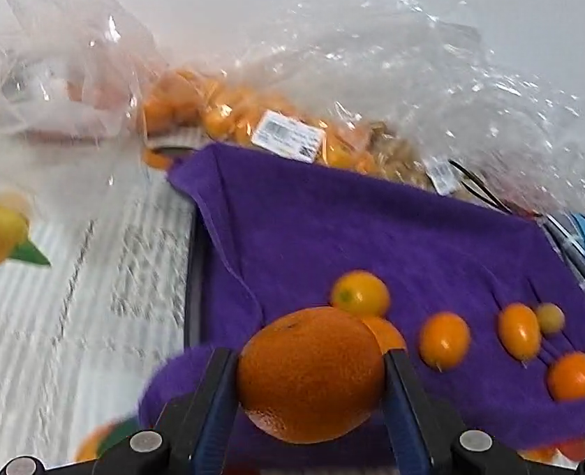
Q1. Now determine: the point at (477, 351) or the point at (179, 13), which is farther from the camera?
A1. the point at (179, 13)

Q2. Now determine: the purple towel seen at (373, 234) or the point at (205, 28), which is farther from the camera?
A2. the point at (205, 28)

Q3. Now determine: the point at (430, 254) or the point at (179, 367), which is farther from the camera?
A3. the point at (430, 254)

Q4. Now determine: the point at (65, 399) or the point at (186, 10), which is farther from the camera?
A4. the point at (186, 10)

Q5. Find the distance between the point at (430, 254) and the purple towel seen at (373, 234). Answer in cm.
A5. approx. 5.1 centimetres

